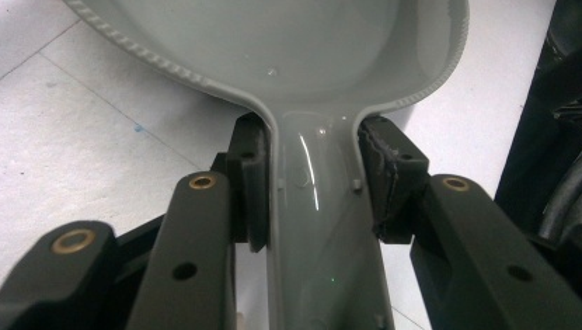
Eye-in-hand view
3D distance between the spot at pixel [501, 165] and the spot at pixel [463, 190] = 120 mm.
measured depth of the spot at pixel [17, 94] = 101 mm.
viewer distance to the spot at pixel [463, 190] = 75 mm.
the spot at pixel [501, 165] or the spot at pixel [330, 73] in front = The spot at pixel [330, 73].
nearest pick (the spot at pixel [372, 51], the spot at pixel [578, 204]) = The spot at pixel [372, 51].
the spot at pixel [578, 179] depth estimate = 269 mm.
